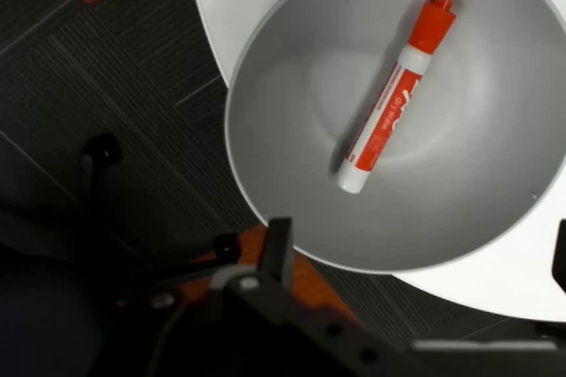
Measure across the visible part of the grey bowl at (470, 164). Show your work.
Physical size ~ 16.6 cm
Edges: (240, 189), (565, 27)
Size in pixels = sqrt((565 - 240)**2 + (189 - 27)**2) = 363 px
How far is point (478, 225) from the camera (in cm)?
27.5
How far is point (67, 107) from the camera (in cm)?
105.6
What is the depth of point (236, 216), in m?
1.212
